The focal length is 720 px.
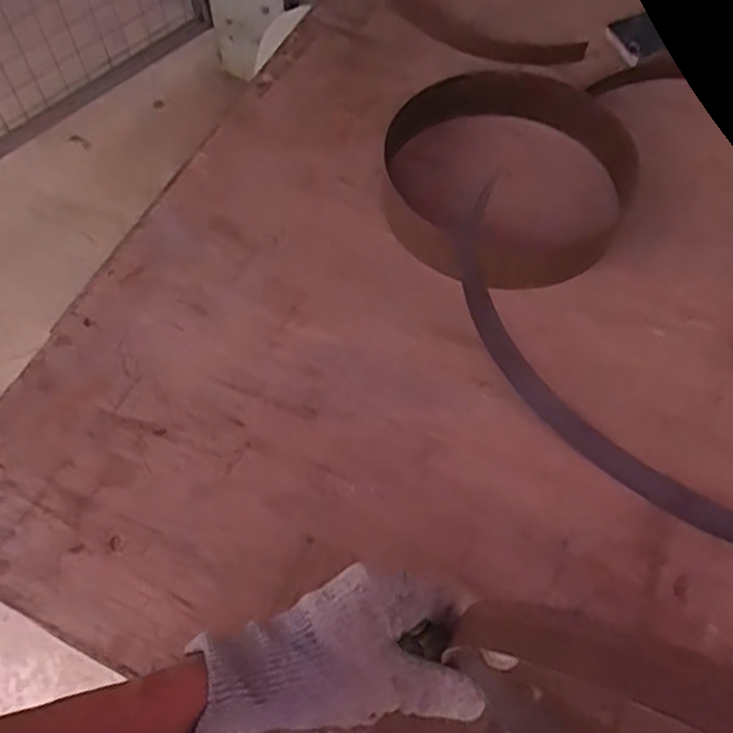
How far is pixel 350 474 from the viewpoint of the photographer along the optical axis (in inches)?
21.39

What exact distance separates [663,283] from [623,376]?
0.364 ft

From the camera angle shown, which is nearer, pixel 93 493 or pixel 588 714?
pixel 588 714

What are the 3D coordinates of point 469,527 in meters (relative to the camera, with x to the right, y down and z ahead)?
(0.075, 0.118, 0.530)

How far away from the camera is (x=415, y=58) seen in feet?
2.48

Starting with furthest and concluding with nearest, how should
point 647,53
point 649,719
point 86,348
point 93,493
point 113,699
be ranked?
point 647,53 → point 86,348 → point 93,493 → point 649,719 → point 113,699

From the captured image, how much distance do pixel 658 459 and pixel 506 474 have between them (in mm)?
114

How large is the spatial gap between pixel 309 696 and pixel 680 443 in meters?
0.35

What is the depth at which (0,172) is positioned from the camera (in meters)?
1.52

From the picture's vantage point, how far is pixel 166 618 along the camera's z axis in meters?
0.50

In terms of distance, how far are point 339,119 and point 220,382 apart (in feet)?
1.01

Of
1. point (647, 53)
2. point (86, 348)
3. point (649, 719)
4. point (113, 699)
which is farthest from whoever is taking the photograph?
point (647, 53)

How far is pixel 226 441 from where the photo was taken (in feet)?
1.83

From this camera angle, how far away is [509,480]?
1.785 ft

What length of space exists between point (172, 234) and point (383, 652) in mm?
427

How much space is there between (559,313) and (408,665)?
0.33 meters

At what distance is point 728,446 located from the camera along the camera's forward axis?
554 mm

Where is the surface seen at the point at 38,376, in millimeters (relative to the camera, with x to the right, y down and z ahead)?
(-263, 8, 579)

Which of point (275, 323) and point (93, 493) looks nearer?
point (93, 493)

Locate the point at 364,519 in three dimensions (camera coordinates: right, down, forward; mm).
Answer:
(-2, 113, 532)

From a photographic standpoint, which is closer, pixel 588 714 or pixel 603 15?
pixel 588 714

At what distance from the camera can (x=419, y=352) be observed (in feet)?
1.95

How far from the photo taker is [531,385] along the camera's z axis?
1.813 feet
